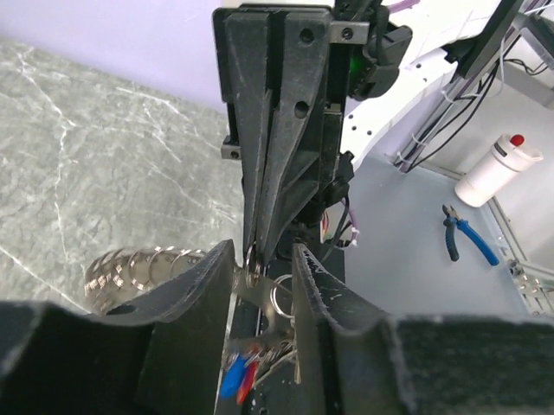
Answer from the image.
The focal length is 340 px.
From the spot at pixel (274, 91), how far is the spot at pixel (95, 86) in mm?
Around 598 mm, point to point.
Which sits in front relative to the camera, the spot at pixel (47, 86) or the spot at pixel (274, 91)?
The nearer one is the spot at pixel (274, 91).
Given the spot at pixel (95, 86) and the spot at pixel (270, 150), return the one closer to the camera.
The spot at pixel (270, 150) is closest.
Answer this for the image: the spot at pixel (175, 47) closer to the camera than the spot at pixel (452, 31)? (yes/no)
No
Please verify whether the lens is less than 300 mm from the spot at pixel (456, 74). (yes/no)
No
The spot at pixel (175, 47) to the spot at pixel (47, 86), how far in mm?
The distance is about 242 mm.
